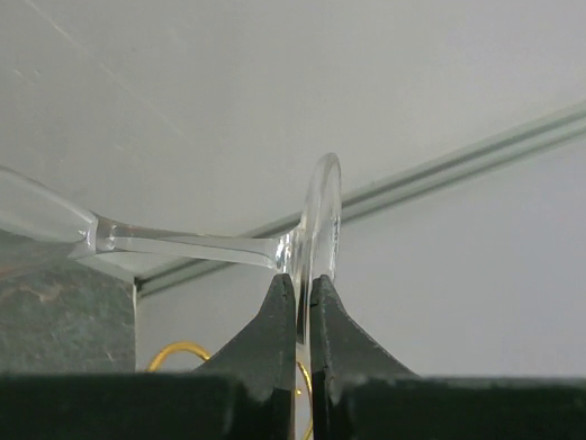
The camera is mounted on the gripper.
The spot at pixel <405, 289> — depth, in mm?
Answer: The camera is 579 mm from the spot at pixel <405, 289>.
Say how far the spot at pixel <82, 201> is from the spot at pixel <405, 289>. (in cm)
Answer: That's roughly 39 cm.
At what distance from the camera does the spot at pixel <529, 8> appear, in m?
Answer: Maybe 0.43 m.
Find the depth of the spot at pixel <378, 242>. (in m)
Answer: 0.62 m.
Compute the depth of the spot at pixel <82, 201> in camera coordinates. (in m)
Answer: It's about 0.57 m away.
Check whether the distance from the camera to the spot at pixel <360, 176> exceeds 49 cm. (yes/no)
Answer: Yes.
